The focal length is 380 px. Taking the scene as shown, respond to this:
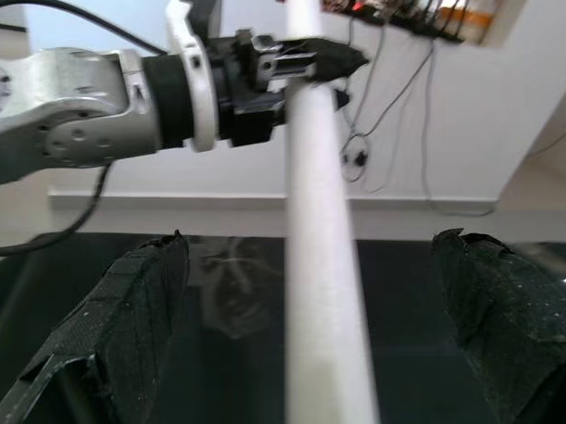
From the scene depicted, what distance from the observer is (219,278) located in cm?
35.8

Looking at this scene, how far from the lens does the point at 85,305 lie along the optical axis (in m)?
0.069

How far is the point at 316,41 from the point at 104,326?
18.4 cm

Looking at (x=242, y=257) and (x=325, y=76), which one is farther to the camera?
(x=242, y=257)

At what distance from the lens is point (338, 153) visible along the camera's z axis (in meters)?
0.198

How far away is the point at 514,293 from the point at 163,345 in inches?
2.86

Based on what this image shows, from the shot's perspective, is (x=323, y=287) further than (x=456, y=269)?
Yes

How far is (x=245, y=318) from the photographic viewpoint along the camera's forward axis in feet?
1.071

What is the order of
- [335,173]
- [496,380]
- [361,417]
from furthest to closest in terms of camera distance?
1. [335,173]
2. [361,417]
3. [496,380]

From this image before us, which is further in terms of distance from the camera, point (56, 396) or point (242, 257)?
point (242, 257)

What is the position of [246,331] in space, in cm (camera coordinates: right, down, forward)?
(-3.0, 10.0, 31.6)

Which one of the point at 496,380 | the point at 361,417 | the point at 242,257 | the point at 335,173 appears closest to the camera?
the point at 496,380

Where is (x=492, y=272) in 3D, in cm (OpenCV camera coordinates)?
(4.3, 1.2, 7.8)

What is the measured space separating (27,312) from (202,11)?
259mm

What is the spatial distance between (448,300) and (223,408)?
8.69 inches

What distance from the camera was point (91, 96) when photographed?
17.5 centimetres

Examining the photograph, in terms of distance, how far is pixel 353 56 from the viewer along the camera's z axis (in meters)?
0.211

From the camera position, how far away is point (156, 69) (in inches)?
7.52

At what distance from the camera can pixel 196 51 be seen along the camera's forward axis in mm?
192

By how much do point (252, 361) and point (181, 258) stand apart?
224 mm

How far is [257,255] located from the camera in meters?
0.392

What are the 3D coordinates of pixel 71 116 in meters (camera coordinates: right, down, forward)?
(-0.100, -0.046, 0.176)
